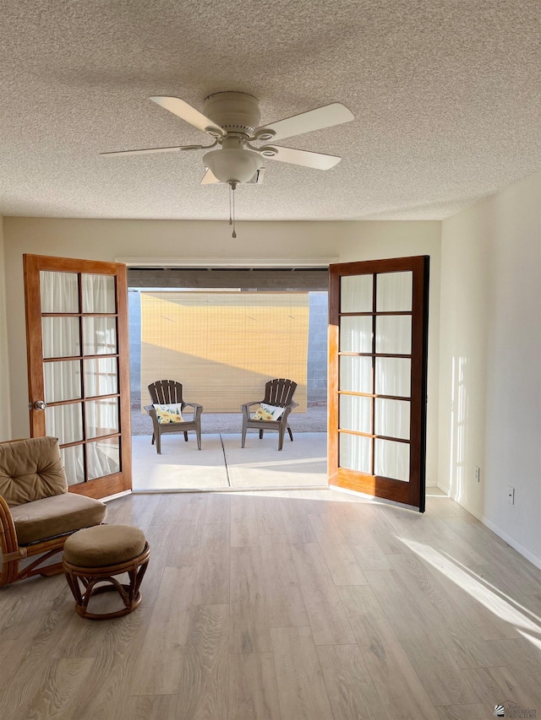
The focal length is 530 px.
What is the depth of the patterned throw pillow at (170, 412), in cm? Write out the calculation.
Edge pixels: (155, 413), (181, 413)
Real size: about 34.3 cm
Size in the image = 181 - 155 = 26 px
Distance from the camera = focal length * real size / size in the image = 530 * 34.3 / 26 = 699.2 cm
